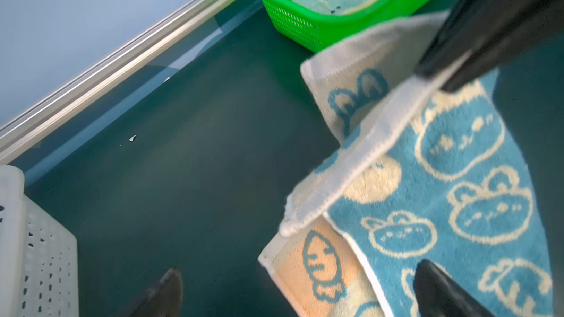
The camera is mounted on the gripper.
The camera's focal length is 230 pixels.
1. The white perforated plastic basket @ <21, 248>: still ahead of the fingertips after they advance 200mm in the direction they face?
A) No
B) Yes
A
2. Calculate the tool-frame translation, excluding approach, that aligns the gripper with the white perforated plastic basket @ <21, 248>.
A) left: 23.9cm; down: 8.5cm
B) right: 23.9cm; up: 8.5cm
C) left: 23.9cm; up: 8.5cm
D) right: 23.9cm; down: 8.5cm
A
